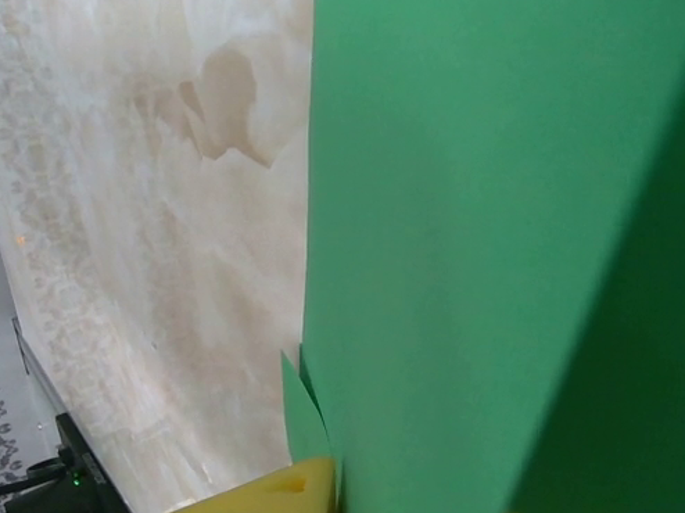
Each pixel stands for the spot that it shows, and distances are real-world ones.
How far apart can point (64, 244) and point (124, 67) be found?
0.170 metres

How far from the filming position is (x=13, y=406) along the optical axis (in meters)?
0.652

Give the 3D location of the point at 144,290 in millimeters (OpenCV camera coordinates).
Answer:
(-79, 14, 217)

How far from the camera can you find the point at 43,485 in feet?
1.256

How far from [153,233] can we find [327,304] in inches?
4.14

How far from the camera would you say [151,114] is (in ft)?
0.555

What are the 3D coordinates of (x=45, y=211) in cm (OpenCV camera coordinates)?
(-18.1, -2.7, 32.9)

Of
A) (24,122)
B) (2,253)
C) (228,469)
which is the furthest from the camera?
(2,253)

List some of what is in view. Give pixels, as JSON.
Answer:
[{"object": "layers", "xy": [517, 214]}]

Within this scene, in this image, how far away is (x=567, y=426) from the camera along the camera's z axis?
7.7 cm

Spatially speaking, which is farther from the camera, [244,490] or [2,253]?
[2,253]

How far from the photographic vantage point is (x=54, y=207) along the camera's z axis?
0.306m

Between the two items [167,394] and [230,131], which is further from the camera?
[167,394]

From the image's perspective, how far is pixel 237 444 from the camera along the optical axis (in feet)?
0.595

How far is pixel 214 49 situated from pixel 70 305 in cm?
26.6

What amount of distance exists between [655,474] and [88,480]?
0.420 meters

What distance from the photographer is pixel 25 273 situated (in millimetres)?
456

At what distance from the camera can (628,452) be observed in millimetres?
73
